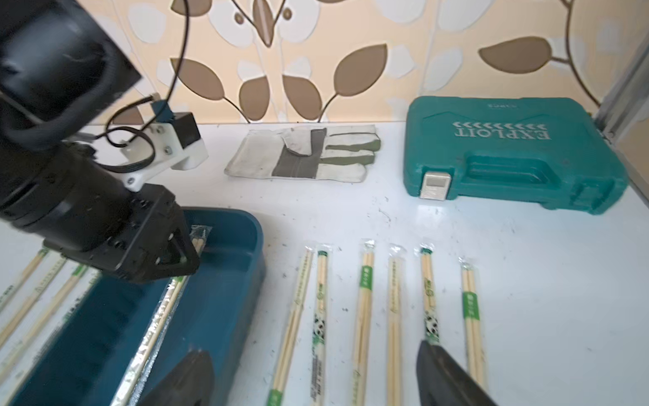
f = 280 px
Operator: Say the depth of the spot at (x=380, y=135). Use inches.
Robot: It's roughly 20.3 in from the lens.
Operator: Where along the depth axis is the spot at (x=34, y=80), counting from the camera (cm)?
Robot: Roughly 13.4 cm.
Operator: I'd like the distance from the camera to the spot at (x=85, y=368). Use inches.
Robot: The camera is 10.0 in from the spot at (x=85, y=368).
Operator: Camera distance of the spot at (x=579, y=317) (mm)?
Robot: The depth is 286 mm.
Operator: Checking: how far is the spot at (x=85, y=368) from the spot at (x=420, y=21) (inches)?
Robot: My estimate is 23.5 in.
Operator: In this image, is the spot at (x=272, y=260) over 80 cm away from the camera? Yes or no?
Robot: No.
